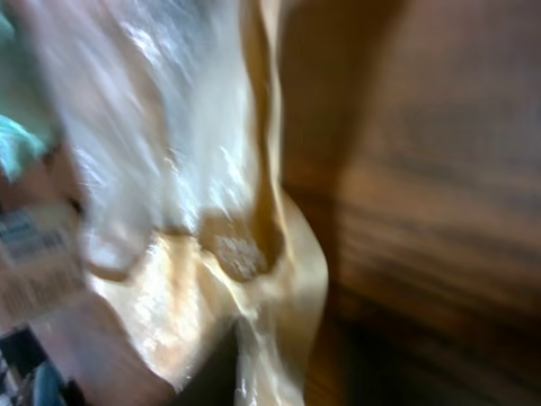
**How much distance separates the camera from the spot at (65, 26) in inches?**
6.2

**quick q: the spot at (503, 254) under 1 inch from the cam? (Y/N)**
N.

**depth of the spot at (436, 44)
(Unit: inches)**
2.3

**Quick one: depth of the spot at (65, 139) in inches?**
8.4

